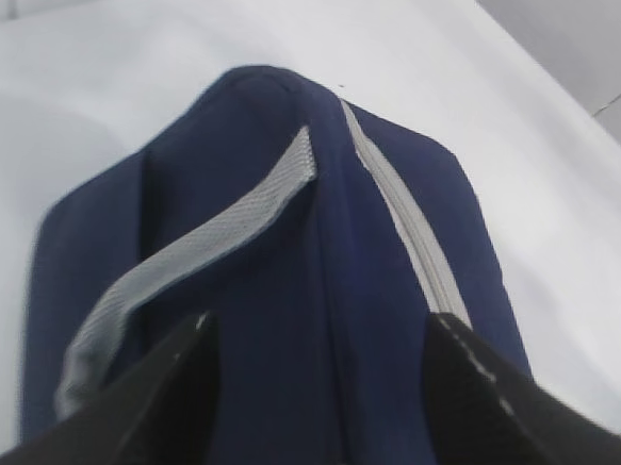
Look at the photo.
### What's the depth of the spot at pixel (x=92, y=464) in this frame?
Approximately 6.5 centimeters.

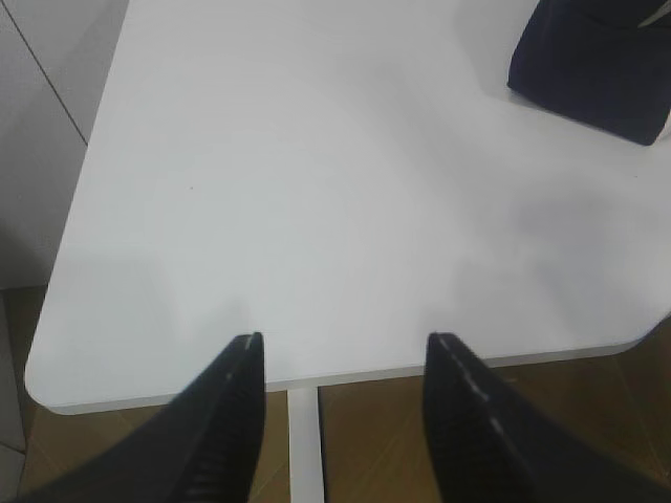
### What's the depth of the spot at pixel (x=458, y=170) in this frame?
Approximately 40.6 centimeters.

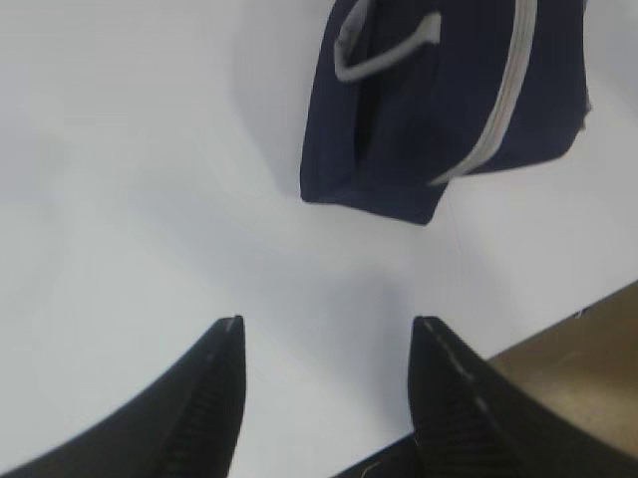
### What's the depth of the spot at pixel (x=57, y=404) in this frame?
Approximately 40.1 centimeters.

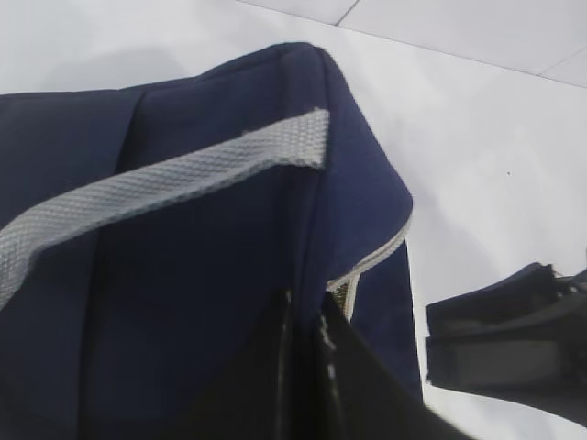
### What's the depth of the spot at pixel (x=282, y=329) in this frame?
Approximately 9.4 centimeters.

